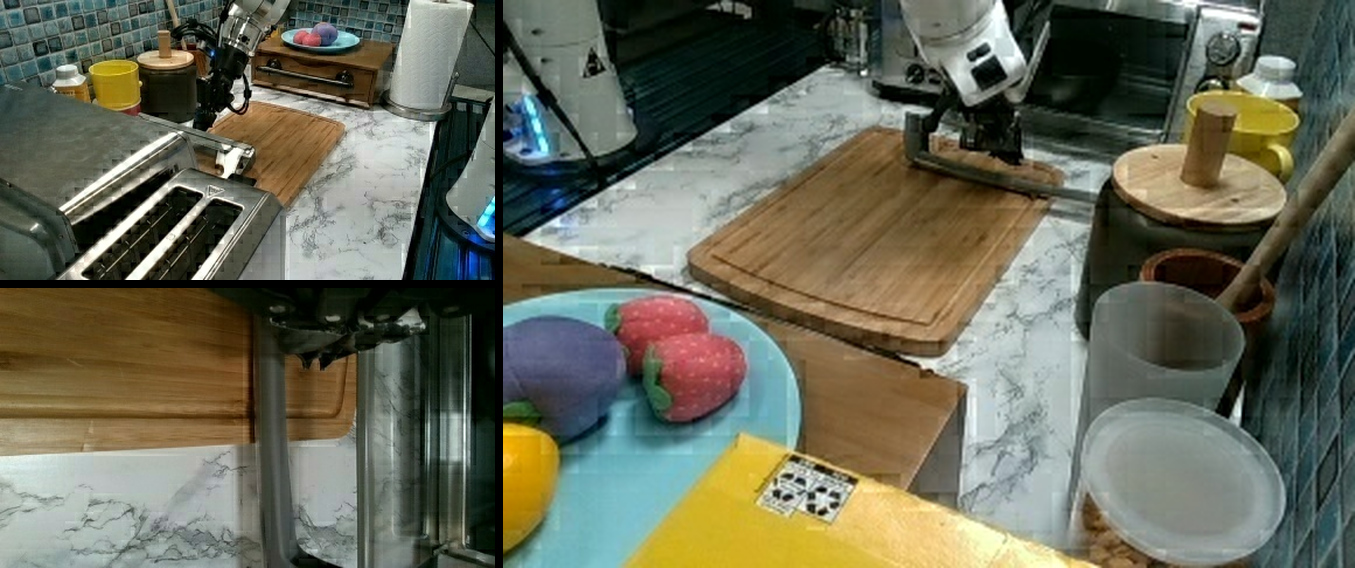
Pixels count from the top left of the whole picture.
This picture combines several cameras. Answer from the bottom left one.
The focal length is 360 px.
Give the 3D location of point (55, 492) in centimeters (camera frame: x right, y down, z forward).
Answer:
(-9.1, 3.1, 16.6)

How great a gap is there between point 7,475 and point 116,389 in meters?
0.06

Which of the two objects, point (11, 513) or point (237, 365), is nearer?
point (11, 513)

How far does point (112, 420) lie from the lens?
0.533ft

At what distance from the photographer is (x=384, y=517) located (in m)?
0.31

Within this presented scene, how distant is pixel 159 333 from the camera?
17.4cm

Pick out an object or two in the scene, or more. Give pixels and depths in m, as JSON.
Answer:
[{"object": "handle", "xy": [268, 463], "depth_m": 0.195}, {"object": "cutting board", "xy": [116, 363], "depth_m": 0.163}]

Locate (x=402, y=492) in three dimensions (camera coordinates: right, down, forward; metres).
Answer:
(0.132, 0.061, 0.320)

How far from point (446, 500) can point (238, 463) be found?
0.19 m

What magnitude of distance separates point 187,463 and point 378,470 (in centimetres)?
17.8

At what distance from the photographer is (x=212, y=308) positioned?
19.1 centimetres

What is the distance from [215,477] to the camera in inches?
8.49

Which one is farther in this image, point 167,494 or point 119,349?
point 167,494

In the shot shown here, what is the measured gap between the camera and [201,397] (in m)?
0.19

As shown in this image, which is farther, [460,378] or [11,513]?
[460,378]

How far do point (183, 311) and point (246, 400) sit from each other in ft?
0.19

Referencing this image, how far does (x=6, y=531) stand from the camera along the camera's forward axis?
6.10 inches

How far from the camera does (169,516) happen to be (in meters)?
0.20
